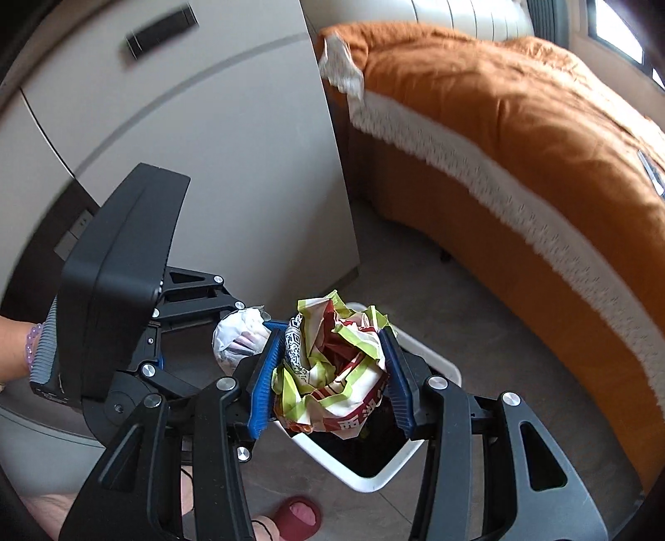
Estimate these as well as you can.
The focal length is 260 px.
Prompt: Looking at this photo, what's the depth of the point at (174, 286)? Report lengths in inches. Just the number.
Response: 5.6

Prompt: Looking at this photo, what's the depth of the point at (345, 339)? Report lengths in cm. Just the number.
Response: 9.2

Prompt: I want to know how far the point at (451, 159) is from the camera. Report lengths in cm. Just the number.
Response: 36.7

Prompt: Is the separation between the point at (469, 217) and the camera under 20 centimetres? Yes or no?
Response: no

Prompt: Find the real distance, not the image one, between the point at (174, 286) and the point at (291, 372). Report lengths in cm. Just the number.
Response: 10.2

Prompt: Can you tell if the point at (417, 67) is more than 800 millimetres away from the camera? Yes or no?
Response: no

